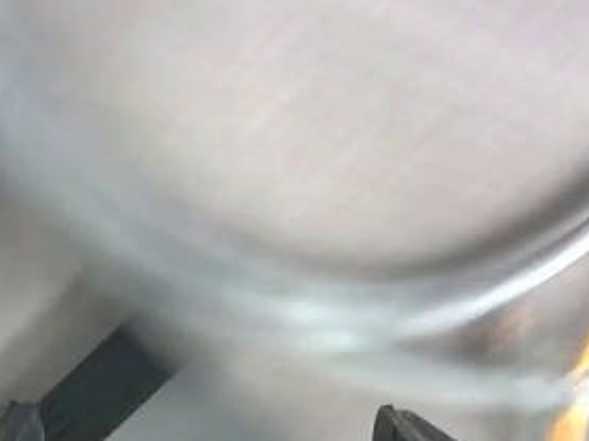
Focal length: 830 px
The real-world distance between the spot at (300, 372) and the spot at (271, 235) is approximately 3.8 cm.
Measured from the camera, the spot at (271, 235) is 18.4 cm away.
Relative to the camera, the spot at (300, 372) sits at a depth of 20.1 cm.
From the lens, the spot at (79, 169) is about 15.5 cm away.
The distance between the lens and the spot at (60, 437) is 16.7 cm.
